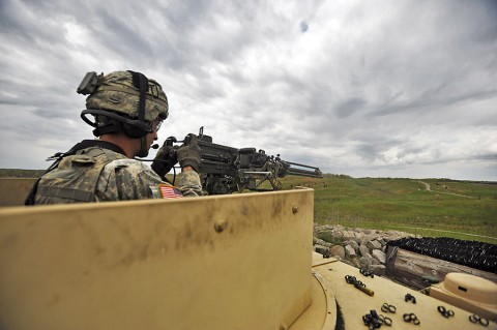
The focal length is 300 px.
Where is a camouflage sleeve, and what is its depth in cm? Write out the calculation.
Location: (139, 182)
Endpoints: (98, 180), (201, 185)
Apparent size = √((201 − 98)² + (185 − 180)²) = 103 px
True size ≈ 29.8 cm
Depth = focal length × true size ÷ apparent size = 300 × 29.8 ÷ 103 = 86.8 cm
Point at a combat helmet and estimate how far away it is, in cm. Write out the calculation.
Location: (122, 102)
Endpoints: (77, 91), (168, 110)
Apparent size = √((168 − 77)² + (110 − 91)²) = 93 px
True size ≈ 33.6 cm
Depth = focal length × true size ÷ apparent size = 300 × 33.6 ÷ 93 = 108.4 cm
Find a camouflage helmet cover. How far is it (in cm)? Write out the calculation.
Location: (128, 96)
Endpoints: (94, 91), (168, 106)
Apparent size = √((168 − 94)² + (106 − 91)²) = 76 px
True size ≈ 27.1 cm
Depth = focal length × true size ÷ apparent size = 300 × 27.1 ÷ 76 = 107.0 cm
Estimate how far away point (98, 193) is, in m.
0.819
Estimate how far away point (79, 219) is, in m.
0.518
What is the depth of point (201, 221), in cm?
63.2
